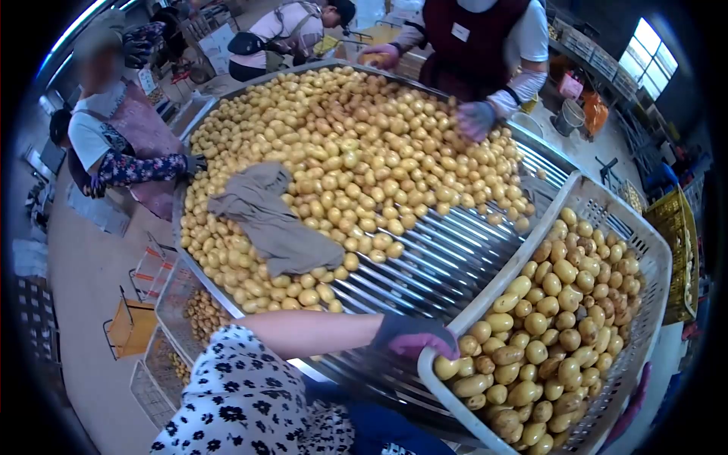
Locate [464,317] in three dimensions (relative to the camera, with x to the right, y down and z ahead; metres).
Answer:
(0.134, 0.128, 0.273)

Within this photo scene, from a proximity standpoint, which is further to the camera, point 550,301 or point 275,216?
point 275,216

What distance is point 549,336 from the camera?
0.256 metres

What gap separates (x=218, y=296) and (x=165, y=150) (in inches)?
22.94

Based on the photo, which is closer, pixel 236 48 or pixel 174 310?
pixel 174 310

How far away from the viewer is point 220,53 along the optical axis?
2.095 m

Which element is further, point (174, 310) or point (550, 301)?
point (174, 310)

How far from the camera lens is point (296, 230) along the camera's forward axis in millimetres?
516

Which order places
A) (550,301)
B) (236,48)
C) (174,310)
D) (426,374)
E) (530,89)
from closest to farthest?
(426,374), (550,301), (530,89), (174,310), (236,48)

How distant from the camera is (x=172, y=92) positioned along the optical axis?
5.522 feet

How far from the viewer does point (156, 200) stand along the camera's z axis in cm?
60.5

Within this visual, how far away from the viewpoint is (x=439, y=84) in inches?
27.91

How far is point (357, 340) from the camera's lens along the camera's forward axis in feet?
0.939

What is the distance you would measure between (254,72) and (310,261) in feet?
3.836

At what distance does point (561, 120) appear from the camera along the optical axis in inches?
73.79

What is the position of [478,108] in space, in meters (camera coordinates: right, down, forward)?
(0.324, -0.320, 0.552)

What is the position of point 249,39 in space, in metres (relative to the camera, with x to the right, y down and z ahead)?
(-0.641, -1.020, 0.891)

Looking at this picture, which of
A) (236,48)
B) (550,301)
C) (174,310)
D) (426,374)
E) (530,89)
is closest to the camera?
(426,374)

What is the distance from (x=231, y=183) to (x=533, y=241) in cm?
72.3

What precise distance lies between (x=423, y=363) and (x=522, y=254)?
0.215 m

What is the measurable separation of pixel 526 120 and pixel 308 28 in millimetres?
1711

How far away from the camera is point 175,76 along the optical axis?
161.4 cm

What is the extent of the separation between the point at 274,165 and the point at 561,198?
0.668 m
